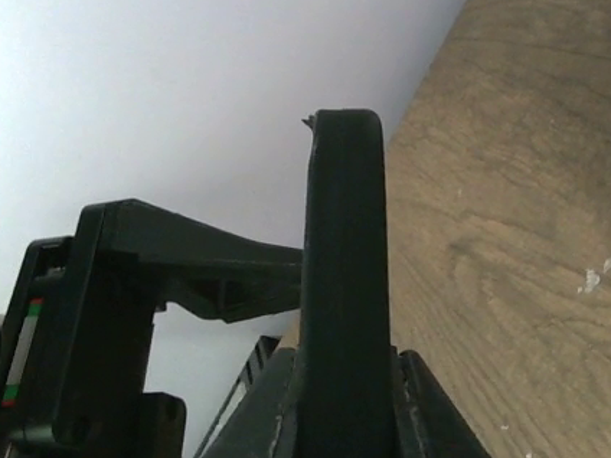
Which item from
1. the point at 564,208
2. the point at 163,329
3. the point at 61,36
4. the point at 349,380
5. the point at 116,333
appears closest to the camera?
the point at 349,380

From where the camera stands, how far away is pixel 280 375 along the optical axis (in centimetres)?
8.7

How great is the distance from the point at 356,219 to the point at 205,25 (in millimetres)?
584

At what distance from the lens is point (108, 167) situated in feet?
2.156

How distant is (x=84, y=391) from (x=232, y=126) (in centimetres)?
53.5

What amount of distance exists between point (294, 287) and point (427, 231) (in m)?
0.357

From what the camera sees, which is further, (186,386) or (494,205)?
(186,386)

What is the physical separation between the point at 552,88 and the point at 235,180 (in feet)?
1.289

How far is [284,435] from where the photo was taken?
0.239 feet

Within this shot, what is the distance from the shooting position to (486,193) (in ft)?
1.537

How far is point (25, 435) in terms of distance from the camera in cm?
15.3

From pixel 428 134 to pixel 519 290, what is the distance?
0.234 m

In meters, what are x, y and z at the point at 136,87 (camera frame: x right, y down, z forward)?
(-0.188, -0.158, 0.627)

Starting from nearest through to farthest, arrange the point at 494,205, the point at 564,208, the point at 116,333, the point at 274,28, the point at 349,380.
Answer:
the point at 349,380, the point at 116,333, the point at 564,208, the point at 494,205, the point at 274,28

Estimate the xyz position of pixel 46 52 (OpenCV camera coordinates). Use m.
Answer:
(-0.270, -0.185, 0.591)

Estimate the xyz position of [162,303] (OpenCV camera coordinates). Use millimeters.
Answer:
(-51, 26, 207)

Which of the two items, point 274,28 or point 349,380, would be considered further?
point 274,28

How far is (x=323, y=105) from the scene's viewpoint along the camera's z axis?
27.08 inches

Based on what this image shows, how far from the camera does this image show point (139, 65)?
0.618m

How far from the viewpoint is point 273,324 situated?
798mm

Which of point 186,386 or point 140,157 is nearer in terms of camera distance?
point 140,157

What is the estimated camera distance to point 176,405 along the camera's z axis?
0.677 feet

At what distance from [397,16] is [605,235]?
0.419 metres
